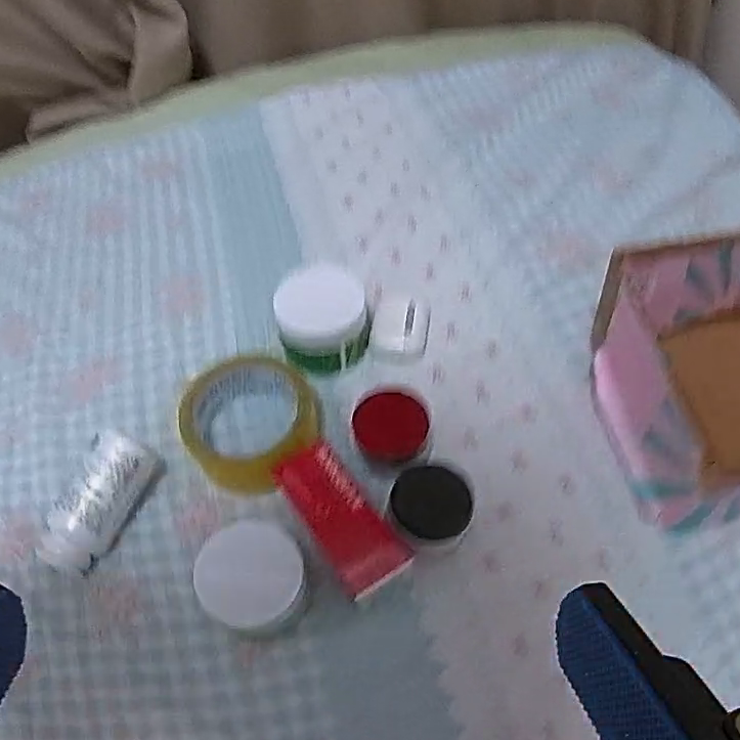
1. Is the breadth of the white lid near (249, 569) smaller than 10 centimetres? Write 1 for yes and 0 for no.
1
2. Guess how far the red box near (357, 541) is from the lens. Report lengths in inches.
I'd say 14.7 inches.
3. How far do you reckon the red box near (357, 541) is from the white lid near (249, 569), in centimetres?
~6.9 centimetres
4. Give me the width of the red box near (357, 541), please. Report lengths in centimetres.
4.0 centimetres
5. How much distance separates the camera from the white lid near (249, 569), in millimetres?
Estimated at 377 millimetres.
